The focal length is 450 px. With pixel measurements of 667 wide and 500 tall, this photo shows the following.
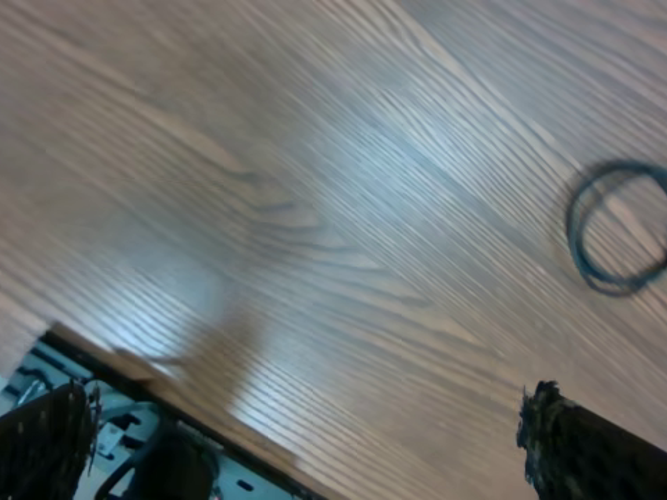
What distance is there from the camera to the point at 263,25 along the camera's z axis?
1.063 ft

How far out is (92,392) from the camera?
34.8 cm

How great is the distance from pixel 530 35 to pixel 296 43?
176 mm

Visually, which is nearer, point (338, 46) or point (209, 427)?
point (338, 46)

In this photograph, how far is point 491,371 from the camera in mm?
405

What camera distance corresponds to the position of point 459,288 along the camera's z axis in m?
0.384

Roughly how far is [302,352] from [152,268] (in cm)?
14.2

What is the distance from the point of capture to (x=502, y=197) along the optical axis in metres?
0.370

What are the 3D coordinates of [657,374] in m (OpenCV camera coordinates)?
(0.296, 0.114, 0.421)

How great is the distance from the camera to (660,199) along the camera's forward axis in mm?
383

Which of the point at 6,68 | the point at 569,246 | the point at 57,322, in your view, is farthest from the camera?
the point at 569,246

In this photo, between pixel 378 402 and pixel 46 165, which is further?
pixel 378 402

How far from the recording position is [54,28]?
31.0 centimetres

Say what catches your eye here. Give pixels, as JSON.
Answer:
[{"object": "coiled cable", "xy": [631, 227]}]

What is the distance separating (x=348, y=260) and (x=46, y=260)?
0.240 metres

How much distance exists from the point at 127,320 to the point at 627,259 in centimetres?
42.4

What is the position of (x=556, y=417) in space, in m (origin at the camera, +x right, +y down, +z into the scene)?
(0.043, 0.032, 0.089)

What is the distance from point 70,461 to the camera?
0.086 metres
